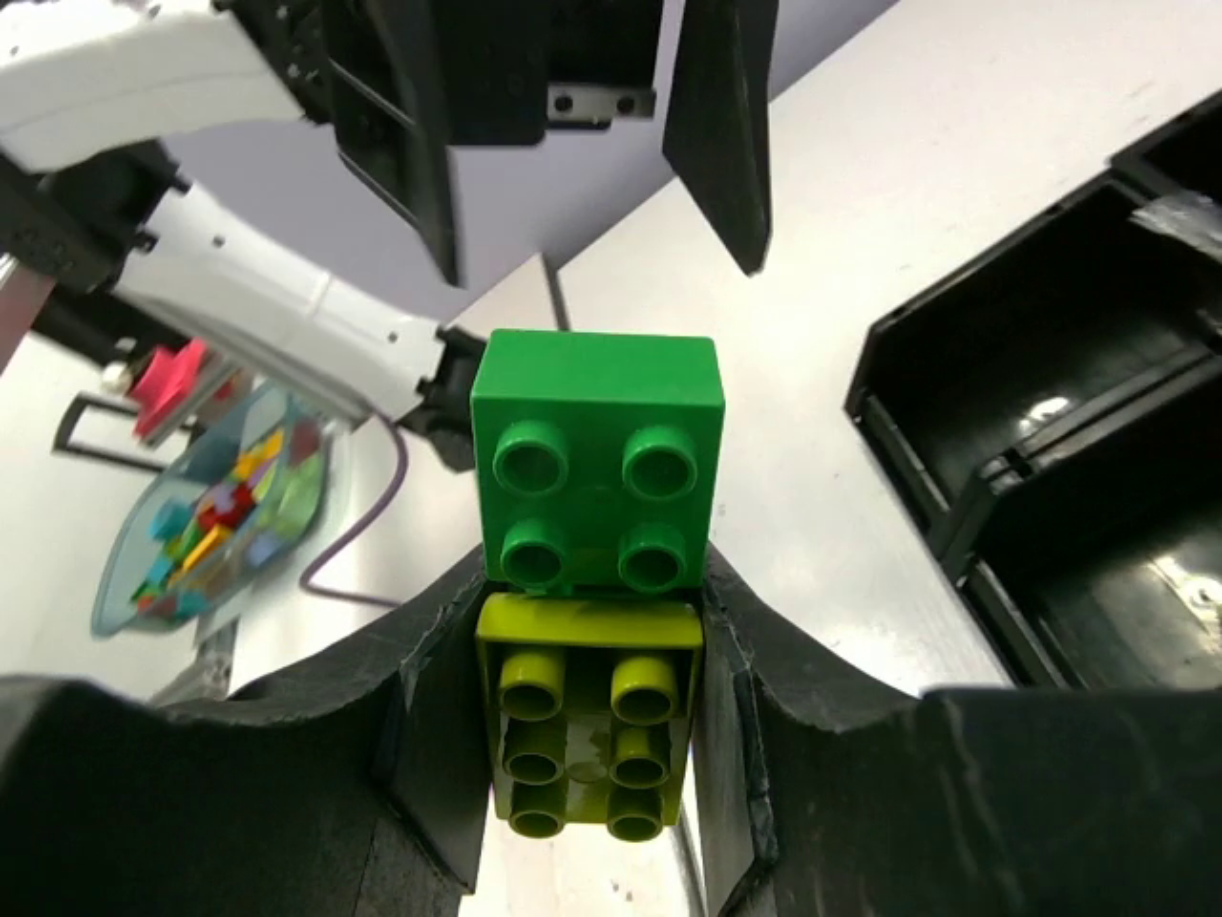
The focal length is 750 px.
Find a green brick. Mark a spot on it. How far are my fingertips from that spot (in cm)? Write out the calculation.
Where the fingertips would meet: pixel (599, 548), depth ≈ 14.9 cm
Green brick: pixel (596, 425), depth ≈ 9.6 cm
Forward = object depth − fingertip depth = 9.6 − 14.9 = -5.3 cm
Right of the fingertips ≈ 0.2 cm
Down from the fingertips ≈ -2.2 cm
Straight-line distance = √(forward² + right² + down²) = √((-5.3)² + 0.2² + (-2.2)²) = 5.7 cm
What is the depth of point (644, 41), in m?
0.220
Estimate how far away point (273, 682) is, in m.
0.077
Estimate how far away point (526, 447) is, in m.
0.097
